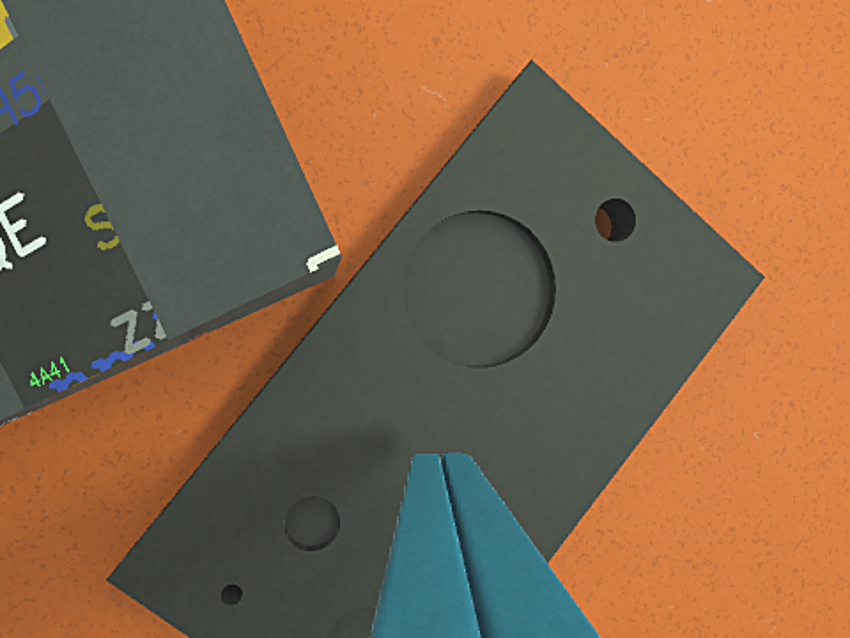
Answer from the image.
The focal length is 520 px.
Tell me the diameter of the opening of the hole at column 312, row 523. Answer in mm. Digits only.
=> 15
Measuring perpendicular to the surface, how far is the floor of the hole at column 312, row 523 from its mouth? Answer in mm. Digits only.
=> 3
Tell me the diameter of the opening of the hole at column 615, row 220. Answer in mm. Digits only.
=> 13
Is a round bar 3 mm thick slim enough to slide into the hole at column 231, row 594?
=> Yes.
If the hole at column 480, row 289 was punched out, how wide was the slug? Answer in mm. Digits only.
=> 44
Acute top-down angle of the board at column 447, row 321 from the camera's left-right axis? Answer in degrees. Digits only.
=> 51
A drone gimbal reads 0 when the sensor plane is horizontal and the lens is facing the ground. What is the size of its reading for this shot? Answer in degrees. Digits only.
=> 11
